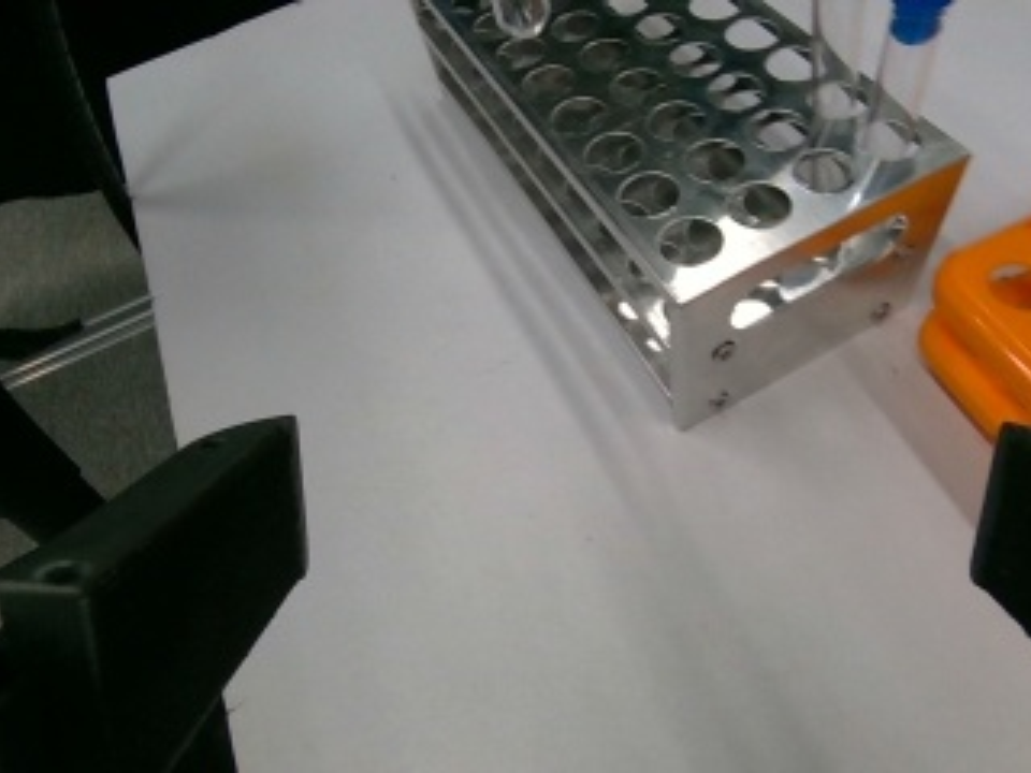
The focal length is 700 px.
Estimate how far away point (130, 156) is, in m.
0.391
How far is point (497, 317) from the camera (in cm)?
29.4
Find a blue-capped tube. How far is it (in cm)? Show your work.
Position in the image: (897, 117)
Edge pixels: (876, 70), (926, 83)
Size in the image = sqrt((926 - 876)^2 + (83 - 70)^2) = 52 px
Actual size ≈ 1.4 cm
Depth = focal length * actual size / size in the image = 700 * 1.4 / 52 = 18.8 cm
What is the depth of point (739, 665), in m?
0.210
